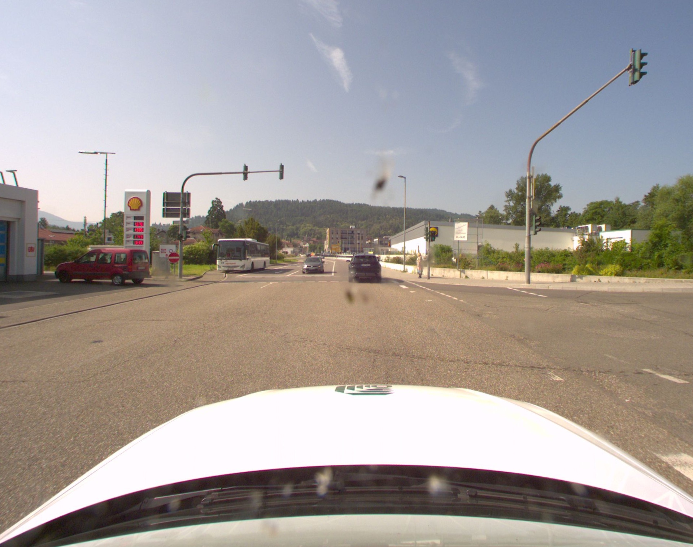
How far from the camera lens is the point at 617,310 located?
8618 mm

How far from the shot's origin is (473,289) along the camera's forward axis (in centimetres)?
1516

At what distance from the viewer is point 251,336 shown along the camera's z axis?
270 inches

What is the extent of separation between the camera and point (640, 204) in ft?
242

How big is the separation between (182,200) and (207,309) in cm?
1351

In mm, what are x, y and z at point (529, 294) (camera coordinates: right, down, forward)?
(6658, 734, 12552)

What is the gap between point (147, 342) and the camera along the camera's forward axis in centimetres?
649

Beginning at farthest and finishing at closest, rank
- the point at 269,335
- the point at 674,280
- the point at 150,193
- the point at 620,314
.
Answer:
1. the point at 150,193
2. the point at 674,280
3. the point at 620,314
4. the point at 269,335

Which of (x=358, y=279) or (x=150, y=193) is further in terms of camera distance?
(x=150, y=193)

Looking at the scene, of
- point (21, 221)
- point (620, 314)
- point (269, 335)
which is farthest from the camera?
point (21, 221)

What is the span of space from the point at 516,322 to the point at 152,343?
24.2ft

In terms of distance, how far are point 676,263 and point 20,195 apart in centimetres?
3936

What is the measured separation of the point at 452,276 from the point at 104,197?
97.4ft

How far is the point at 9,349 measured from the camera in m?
6.22

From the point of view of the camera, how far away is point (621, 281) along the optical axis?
1435 centimetres

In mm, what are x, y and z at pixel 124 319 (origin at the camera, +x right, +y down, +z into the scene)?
(-5491, 1100, 8991)

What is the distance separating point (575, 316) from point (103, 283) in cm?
2032

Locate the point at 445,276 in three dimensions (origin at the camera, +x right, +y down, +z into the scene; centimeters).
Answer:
(649, 18, 2270)

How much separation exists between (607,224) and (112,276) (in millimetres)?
79307

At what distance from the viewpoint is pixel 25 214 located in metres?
16.8

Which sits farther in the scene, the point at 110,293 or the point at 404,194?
the point at 404,194

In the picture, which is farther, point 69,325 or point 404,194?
point 404,194

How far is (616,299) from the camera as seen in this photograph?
10.4 metres
